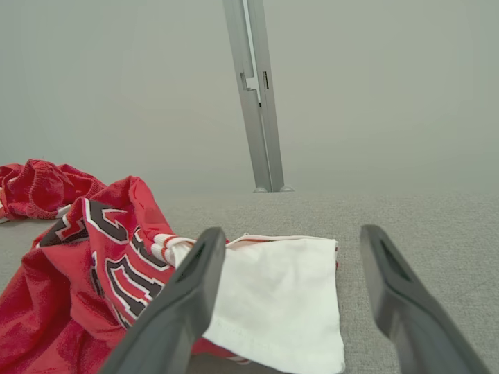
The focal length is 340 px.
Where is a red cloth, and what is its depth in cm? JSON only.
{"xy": [38, 187], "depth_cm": 46.6}
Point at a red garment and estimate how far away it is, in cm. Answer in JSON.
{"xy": [93, 273], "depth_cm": 23.2}
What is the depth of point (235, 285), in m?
0.23
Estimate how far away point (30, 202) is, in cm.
46.6
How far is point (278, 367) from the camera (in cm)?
21.0
